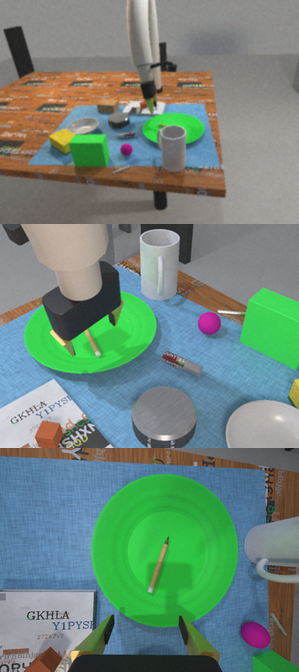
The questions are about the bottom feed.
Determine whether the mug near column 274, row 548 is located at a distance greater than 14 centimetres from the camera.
yes
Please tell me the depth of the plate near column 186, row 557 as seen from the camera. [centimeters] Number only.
21.7
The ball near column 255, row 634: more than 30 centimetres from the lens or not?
no
